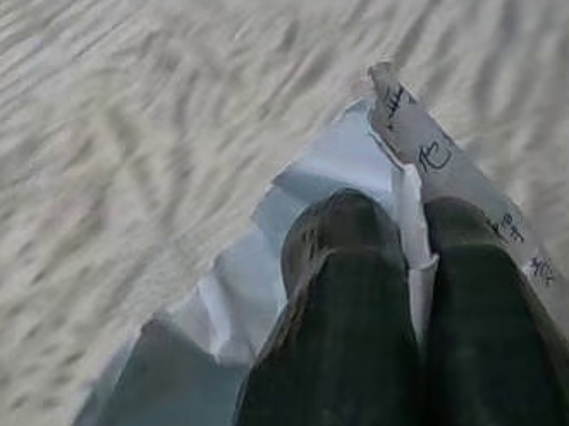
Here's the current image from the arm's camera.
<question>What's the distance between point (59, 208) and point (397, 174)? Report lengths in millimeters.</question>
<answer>Approx. 323 mm.</answer>
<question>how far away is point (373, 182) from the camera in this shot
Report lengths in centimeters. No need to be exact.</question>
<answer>Approx. 10 cm.</answer>
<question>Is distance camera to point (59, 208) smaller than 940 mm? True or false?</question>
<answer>True.</answer>
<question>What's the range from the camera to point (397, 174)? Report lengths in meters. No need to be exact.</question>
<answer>Approx. 0.10 m.</answer>
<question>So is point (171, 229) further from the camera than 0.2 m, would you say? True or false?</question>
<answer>True.</answer>
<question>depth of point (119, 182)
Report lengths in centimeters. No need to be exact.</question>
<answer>Approx. 41 cm.</answer>
